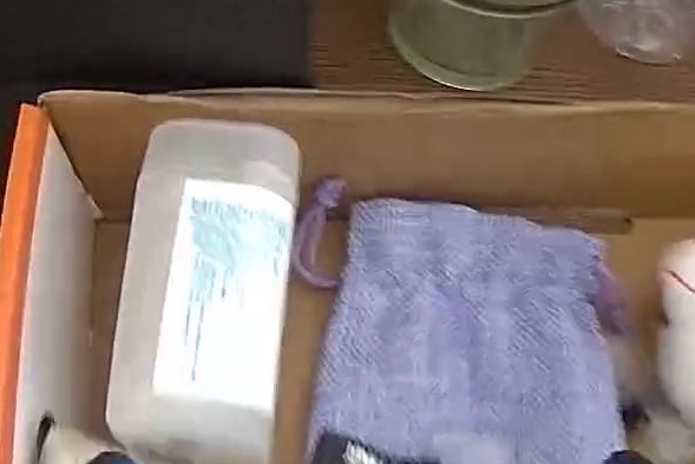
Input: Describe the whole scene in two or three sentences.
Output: An open cardboard box with an orange outer edge holds a cloudy white plastic container with a label, a lilac fabric drawstring pouch, and a white object partly in view at the right. Behind the box, a greenish glass container and another clear container sit on a brown wood-look surface. Dark parts, probably the gripper's, show along the bottom edge.
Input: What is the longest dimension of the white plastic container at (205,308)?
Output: It measures roughly 8.9cm.
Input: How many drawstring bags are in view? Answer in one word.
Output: One
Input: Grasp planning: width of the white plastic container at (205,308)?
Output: Somewhere near 4.2cm.
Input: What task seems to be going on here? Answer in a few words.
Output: Packing or unpacking a box
